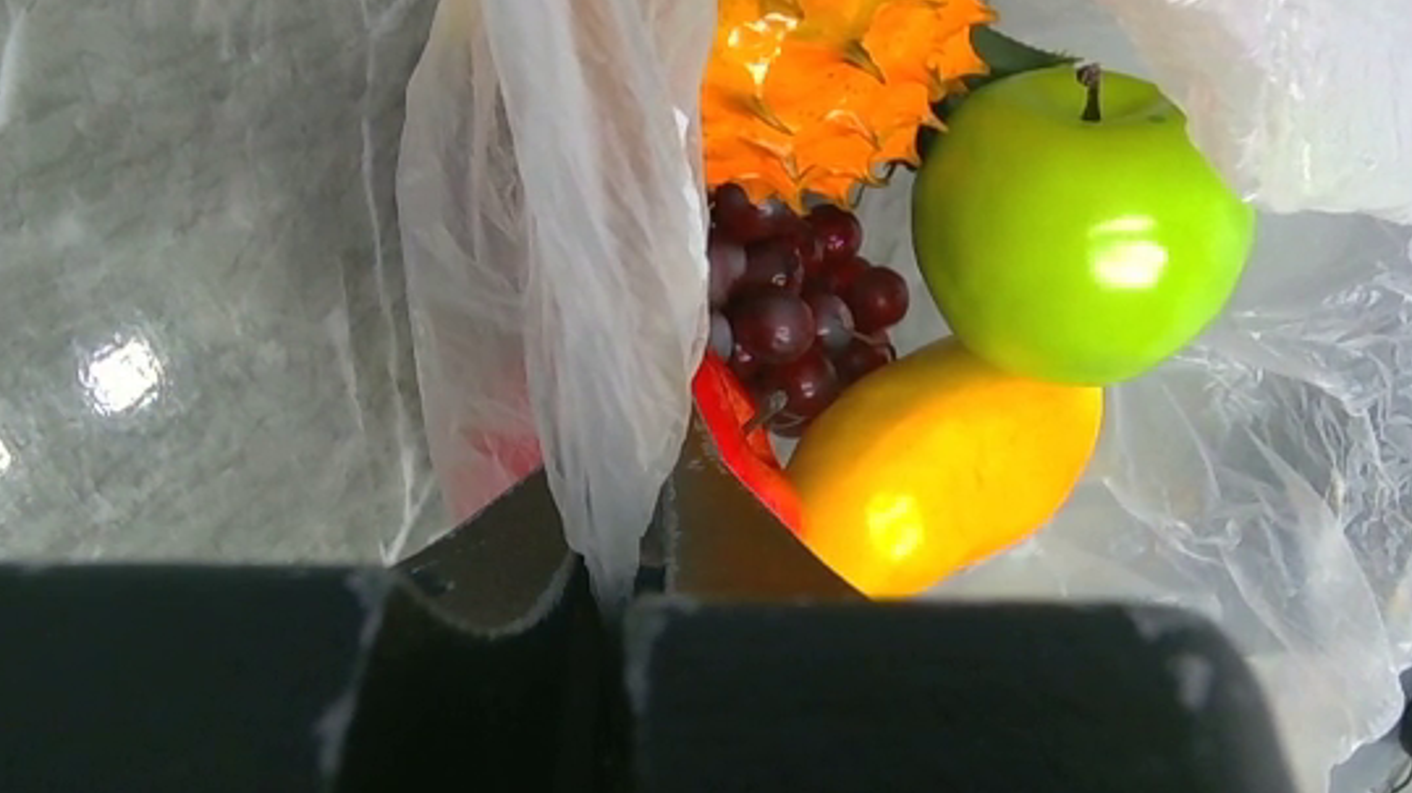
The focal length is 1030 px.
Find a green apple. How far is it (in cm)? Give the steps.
Location: (1077, 234)
Opposite edges: (974, 92), (1162, 356)
Size in the image = √((1162 - 974)² + (356 - 92)²) = 324 px
Real size ≈ 7.8 cm
Distance = focal length · real size / size in the image = 1030 · 7.8 / 324 = 24.8 cm
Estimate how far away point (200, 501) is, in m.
0.256
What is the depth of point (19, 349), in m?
0.225
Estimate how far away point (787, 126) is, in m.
0.218
